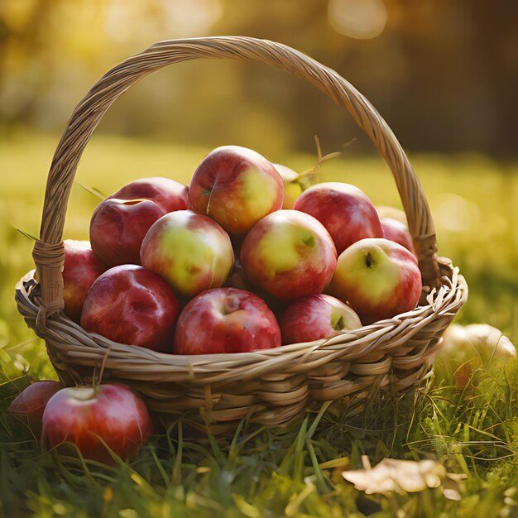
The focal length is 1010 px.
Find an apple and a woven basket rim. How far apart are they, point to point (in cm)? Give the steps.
Apple: at (97, 421), depth ≈ 70.8 cm
Woven basket rim: at (258, 357), depth ≈ 70.8 cm
Gap across the image ≈ 12.1 cm
Depth gap = 70.8 - 70.8 = 0.0 cm
Distance = √(gap across the image² + depth gap²) = √(12.1² + 0.0²) = 12.1 cm
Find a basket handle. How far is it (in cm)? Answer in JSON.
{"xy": [214, 50], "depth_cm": 77.4}
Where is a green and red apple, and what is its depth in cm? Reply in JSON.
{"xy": [289, 255], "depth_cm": 79.1}
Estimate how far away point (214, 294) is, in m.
0.761
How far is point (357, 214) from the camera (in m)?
0.870
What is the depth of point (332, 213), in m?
0.866
